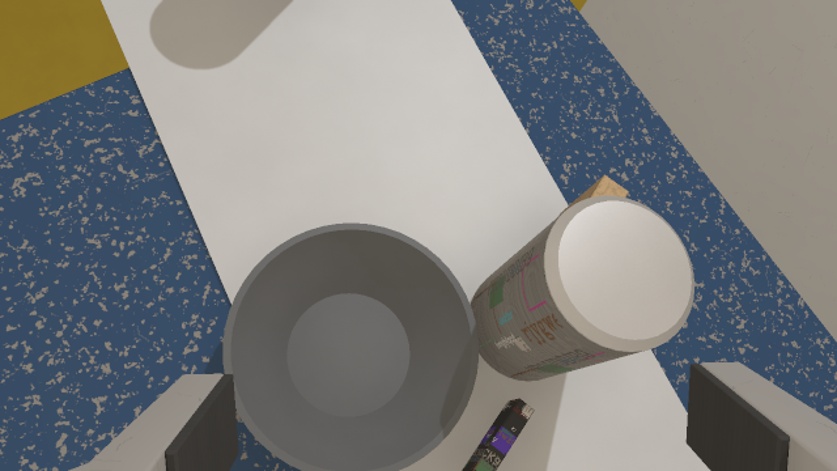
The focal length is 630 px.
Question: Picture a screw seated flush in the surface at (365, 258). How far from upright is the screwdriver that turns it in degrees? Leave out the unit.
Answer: 52

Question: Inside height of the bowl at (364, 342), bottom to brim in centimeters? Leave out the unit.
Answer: 3

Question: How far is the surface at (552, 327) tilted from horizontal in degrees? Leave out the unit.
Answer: 90

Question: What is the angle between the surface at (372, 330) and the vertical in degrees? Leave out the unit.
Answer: 90

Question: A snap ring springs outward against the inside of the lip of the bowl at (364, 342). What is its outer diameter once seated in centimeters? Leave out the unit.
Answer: 12

